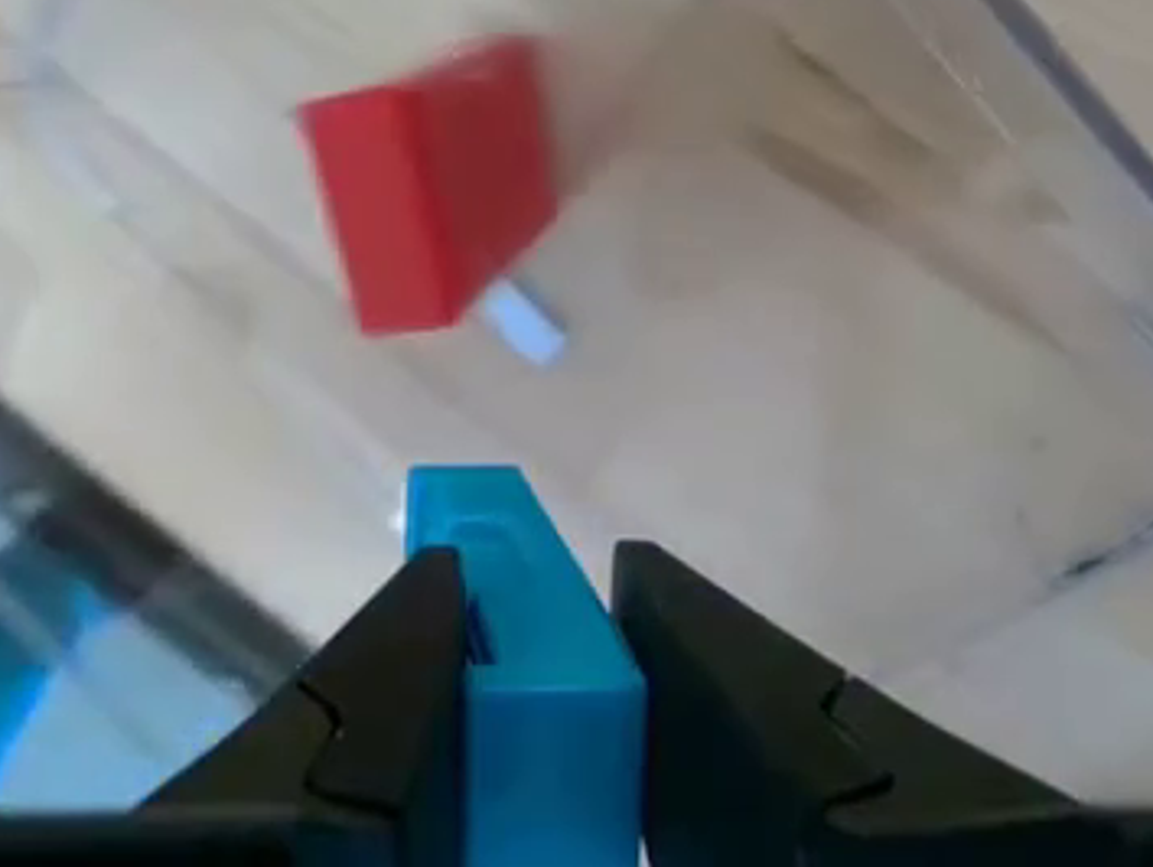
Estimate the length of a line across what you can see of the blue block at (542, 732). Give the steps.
Actual size: about 1.4 cm
Endpoints: (467, 739), (643, 724)
Size in the image = sqrt((643 - 467)^2 + (739 - 724)^2) = 177 px
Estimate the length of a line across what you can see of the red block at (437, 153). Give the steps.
Actual size: about 3.2 cm
Endpoints: (415, 75), (478, 294)
Size in the image = sqrt((478 - 415)^2 + (294 - 75)^2) = 228 px
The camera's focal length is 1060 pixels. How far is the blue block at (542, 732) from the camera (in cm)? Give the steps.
Depth = focal length * actual size / size in the image = 1060 * 1.4 / 177 = 8.4 cm
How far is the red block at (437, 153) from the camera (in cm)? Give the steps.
Depth = focal length * actual size / size in the image = 1060 * 3.2 / 228 = 14.9 cm
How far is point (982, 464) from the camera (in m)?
0.20
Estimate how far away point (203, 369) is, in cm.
25.3
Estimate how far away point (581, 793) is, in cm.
8.4
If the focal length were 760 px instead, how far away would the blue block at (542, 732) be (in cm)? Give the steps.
Depth = focal length * actual size / size in the image = 760 * 1.4 / 177 = 6.0 cm
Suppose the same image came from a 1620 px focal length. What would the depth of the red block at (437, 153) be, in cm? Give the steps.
Depth = focal length * actual size / size in the image = 1620 * 3.2 / 228 = 22.7 cm
